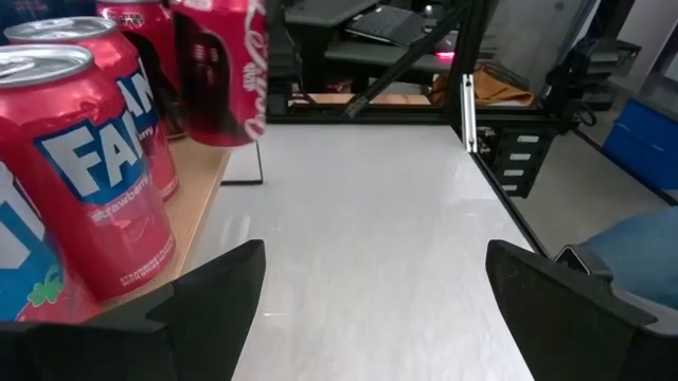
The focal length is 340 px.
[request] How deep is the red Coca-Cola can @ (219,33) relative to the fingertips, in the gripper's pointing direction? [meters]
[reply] approximately 0.146 m
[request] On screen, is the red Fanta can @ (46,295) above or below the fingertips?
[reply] below
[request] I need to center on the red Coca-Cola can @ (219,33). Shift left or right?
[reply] left
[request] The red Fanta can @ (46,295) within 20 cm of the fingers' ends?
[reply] yes
